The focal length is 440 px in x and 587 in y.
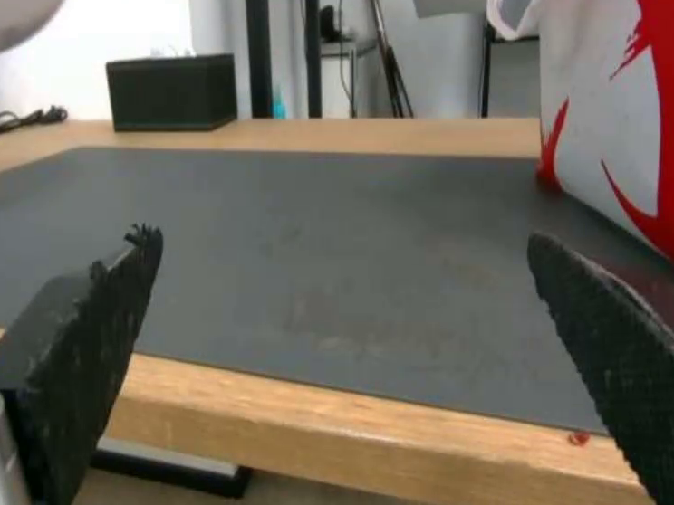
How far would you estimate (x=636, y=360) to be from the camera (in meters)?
0.092

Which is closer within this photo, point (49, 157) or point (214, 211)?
point (214, 211)

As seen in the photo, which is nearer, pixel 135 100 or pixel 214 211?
pixel 214 211

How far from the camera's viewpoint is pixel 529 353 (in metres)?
0.249

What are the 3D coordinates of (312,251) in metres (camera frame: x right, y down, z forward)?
(-0.020, -0.001, 0.359)

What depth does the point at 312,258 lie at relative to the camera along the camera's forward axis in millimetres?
347

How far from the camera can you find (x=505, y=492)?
0.210 m

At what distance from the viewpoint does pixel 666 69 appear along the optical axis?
0.251 metres

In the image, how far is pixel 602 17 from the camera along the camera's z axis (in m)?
0.279

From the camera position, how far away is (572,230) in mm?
368

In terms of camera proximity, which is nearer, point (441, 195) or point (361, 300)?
point (361, 300)

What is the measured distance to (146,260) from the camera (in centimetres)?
11.5

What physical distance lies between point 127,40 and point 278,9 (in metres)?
0.460

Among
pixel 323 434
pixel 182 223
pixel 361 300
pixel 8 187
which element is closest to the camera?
pixel 323 434

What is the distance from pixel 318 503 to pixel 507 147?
85.6 centimetres

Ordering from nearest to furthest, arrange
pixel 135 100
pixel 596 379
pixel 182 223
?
pixel 596 379 → pixel 182 223 → pixel 135 100

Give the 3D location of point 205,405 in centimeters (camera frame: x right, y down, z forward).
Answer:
(-6.9, 6.0, 23.0)

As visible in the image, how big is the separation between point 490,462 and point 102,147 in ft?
2.246

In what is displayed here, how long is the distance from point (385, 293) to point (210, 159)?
1.255 ft

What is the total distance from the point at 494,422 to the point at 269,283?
0.164 meters

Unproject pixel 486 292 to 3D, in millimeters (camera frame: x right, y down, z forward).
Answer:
(98, 20, 300)

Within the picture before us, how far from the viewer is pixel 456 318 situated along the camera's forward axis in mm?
278
